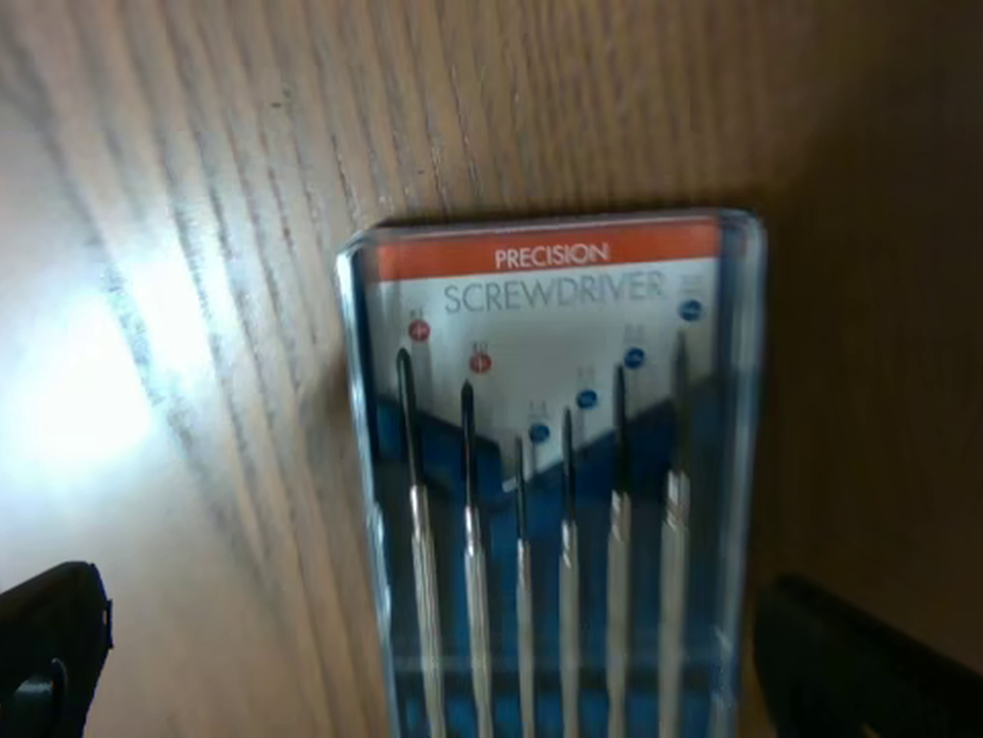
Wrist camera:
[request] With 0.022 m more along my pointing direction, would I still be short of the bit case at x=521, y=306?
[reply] yes
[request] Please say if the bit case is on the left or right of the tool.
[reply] right
